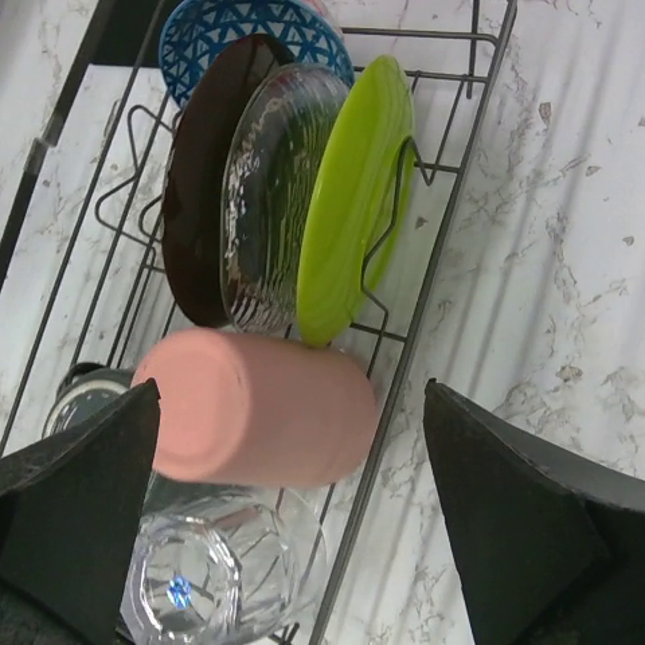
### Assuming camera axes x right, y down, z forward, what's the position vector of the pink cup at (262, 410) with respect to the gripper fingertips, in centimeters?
(-1.1, 1.3, 5.4)

